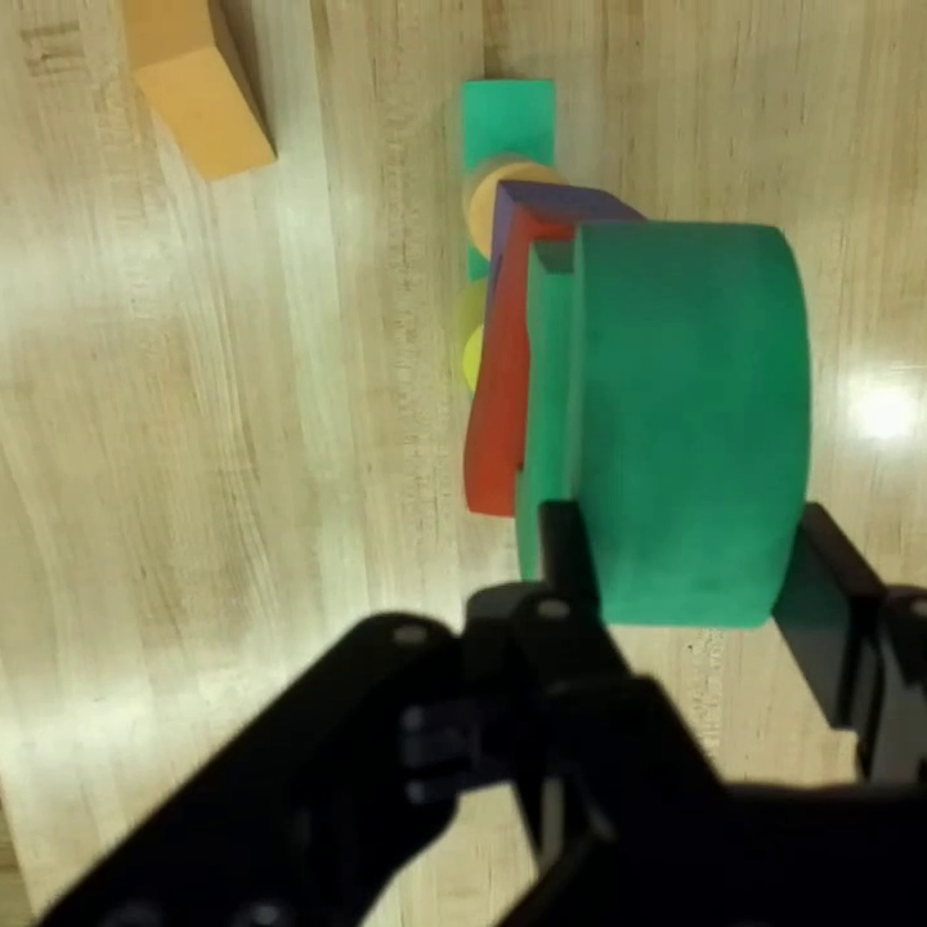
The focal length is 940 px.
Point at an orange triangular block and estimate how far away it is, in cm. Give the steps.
Position in the image: (200, 95)
Edges: (146, 101), (241, 65)
Size in pixels = √((241 − 146)² + (101 − 65)²) = 102 px
True size ≈ 4.5 cm
Distance from the camera = focal length × true size ÷ size in pixels = 940 × 4.5 ÷ 102 = 41.5 cm
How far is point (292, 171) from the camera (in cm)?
47.3
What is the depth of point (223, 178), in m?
0.47
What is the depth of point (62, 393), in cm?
50.2
